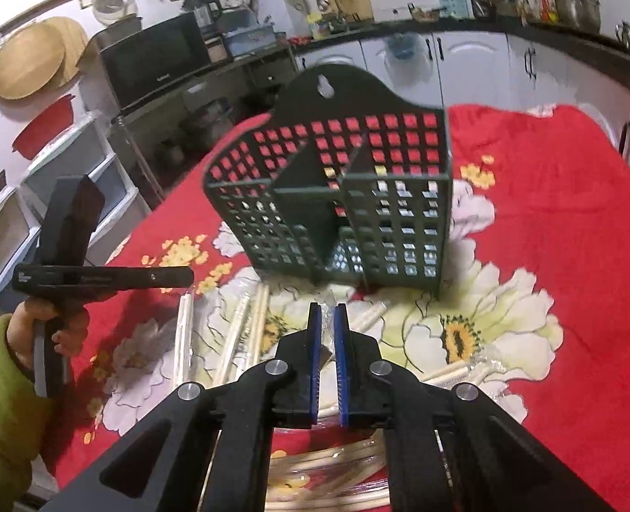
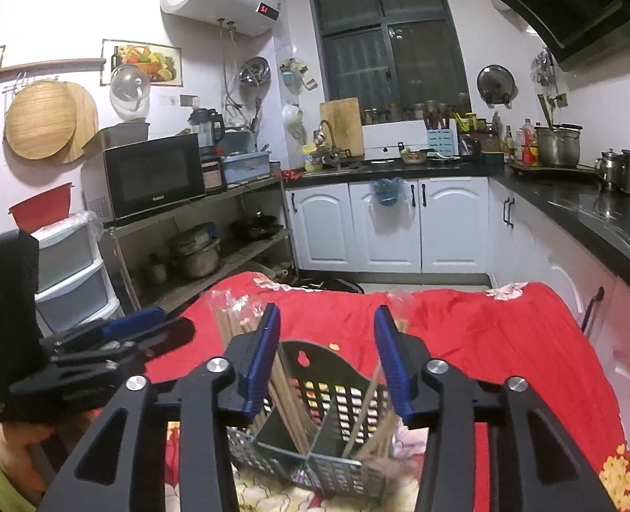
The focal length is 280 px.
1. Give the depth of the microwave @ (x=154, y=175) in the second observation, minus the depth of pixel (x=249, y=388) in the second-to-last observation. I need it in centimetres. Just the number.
81.6
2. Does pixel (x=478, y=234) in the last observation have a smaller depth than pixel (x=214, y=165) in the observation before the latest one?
no
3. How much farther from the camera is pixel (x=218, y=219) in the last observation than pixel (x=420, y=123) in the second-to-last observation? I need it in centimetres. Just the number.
159.6
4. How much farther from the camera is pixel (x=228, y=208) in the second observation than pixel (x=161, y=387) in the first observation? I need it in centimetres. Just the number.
165.6
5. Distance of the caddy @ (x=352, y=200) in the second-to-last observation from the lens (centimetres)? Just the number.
16.4
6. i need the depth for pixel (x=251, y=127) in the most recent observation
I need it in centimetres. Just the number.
190.1
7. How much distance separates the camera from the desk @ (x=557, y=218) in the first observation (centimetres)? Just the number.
19.1
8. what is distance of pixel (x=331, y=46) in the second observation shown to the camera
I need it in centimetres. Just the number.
194.0
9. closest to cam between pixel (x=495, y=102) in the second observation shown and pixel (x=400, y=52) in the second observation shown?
pixel (x=495, y=102) in the second observation shown
